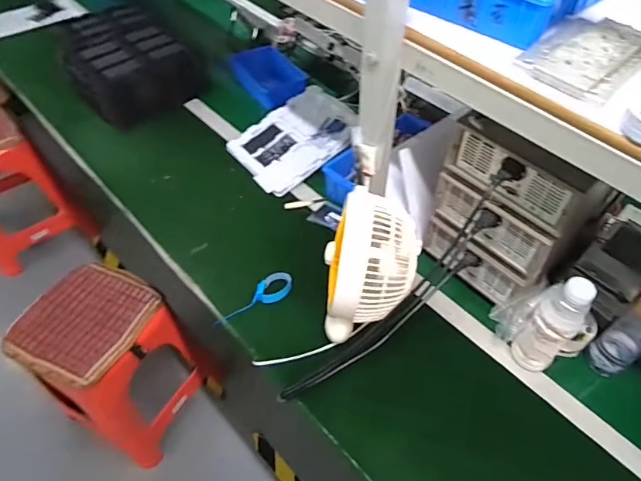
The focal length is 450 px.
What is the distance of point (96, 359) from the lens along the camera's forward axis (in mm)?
1101

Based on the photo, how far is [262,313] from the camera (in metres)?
1.05

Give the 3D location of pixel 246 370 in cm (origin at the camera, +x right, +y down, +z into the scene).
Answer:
(-24.1, 43.4, 149.7)

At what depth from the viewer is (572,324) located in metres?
0.65

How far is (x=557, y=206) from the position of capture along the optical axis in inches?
24.49

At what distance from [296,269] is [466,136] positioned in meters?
0.51

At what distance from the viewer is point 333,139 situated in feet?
3.57

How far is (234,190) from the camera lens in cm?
106.2

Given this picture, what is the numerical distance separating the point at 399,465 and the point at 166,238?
67.7 centimetres

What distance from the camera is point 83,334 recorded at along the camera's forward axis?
3.735 ft

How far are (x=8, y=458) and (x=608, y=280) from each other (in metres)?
1.95

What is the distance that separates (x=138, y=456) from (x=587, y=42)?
4.711 feet

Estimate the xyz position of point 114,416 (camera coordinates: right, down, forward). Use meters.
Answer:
(-0.511, 0.442, 1.157)

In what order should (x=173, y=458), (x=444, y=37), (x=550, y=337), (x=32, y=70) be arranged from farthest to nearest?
(x=173, y=458), (x=32, y=70), (x=550, y=337), (x=444, y=37)

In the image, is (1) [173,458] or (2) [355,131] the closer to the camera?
(2) [355,131]

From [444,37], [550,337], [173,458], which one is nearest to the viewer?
[444,37]

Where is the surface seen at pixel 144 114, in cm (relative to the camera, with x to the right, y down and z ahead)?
(-44.3, -31.9, 121.8)

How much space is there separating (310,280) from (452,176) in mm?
425

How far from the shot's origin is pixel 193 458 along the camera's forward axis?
74.18 inches

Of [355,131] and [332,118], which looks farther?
[332,118]

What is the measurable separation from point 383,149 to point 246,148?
49.2cm

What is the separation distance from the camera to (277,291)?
0.88 m

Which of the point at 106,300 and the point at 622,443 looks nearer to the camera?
the point at 622,443
